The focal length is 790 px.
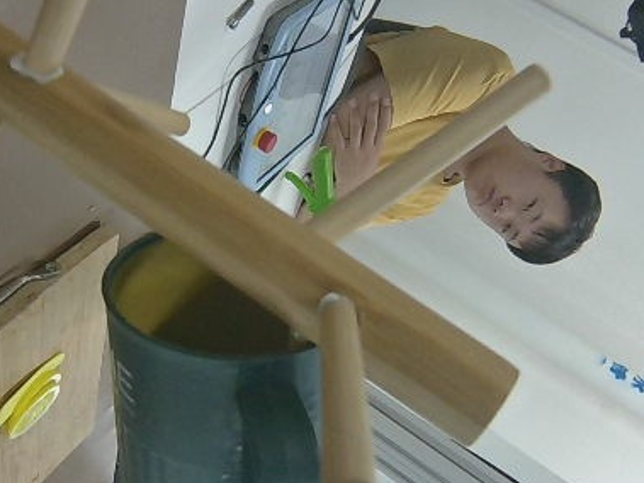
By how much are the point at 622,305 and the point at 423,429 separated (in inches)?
92.07

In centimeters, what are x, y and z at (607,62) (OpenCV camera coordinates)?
(84.9, -53.5, 244.1)

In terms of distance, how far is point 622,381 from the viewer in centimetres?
265.0

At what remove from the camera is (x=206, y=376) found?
199 mm

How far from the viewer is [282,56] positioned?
3.180 ft

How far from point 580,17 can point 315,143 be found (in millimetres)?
1339

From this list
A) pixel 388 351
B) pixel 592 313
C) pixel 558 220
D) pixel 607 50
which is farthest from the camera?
pixel 592 313

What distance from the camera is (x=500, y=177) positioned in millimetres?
1590

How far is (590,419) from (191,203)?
270.7 cm

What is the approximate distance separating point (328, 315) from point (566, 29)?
2464 millimetres

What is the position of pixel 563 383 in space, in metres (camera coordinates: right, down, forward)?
(0.812, 0.481, 2.723)

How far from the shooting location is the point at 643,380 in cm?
267.9

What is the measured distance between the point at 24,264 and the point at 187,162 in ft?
1.260

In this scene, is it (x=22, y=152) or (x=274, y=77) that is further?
(x=274, y=77)

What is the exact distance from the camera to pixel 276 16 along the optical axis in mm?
964

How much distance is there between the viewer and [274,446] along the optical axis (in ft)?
0.633

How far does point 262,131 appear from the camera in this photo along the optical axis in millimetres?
1051

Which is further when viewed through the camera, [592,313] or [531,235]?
[592,313]

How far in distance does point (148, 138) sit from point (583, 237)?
1.473m

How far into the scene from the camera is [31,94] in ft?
0.713

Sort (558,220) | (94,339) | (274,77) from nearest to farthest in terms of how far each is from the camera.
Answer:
(94,339), (274,77), (558,220)

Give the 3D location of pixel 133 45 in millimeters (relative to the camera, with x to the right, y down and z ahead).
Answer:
(-125, -131, 520)

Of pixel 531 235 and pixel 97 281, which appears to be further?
pixel 531 235
